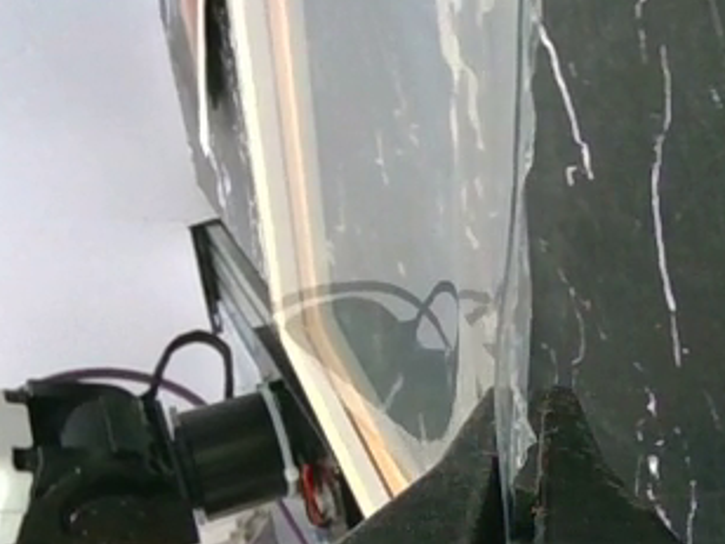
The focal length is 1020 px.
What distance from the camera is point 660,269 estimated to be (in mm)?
169

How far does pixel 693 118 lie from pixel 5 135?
719 millimetres

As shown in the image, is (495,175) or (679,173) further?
(495,175)

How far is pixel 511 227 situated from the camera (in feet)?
0.756

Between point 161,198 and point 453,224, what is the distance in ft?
1.964

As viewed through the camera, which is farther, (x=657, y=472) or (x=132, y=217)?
(x=132, y=217)

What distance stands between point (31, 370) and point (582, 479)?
0.807 m

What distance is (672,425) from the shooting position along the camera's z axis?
0.584 feet

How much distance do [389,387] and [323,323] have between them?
66 mm

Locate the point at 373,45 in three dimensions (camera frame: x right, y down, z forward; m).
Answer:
(0.004, -0.064, 0.296)

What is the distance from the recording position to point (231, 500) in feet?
1.886

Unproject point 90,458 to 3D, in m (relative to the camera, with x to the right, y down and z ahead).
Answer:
(-0.129, 0.092, 0.537)

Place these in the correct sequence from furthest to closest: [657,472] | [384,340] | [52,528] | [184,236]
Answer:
[184,236] > [52,528] > [384,340] > [657,472]

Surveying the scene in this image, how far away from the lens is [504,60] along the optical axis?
21.2cm

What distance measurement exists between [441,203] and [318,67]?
4.16 inches

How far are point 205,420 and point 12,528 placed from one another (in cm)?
10.6

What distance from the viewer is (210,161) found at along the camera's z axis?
2.322ft

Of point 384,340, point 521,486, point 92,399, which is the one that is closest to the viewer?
point 521,486

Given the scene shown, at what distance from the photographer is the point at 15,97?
0.793 m

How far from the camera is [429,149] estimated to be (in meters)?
0.273

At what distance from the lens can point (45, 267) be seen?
2.748 ft

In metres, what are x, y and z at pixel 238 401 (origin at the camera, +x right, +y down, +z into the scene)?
(-0.065, 0.072, 0.594)

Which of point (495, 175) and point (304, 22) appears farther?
point (304, 22)
